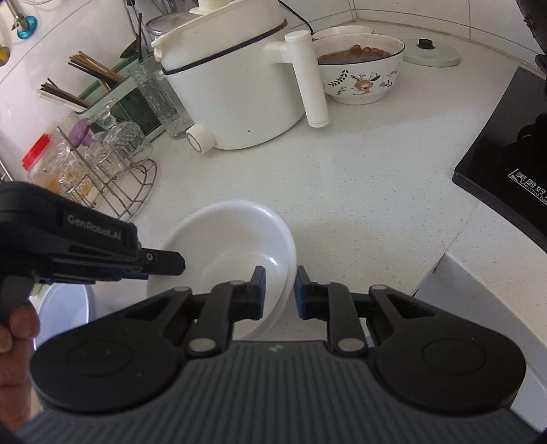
Estimate the camera's range to the spot at pixel [184, 249]. I need it in centimetres. Answer: 17.7
I want to know how far the spot at pixel [134, 220] is from the camera. I need it in centimetres. Answer: 30.2
Give me the direct distance from the spot at pixel [134, 220] to the spot at pixel [403, 128]. I need it in centimetres. Answer: 36.1
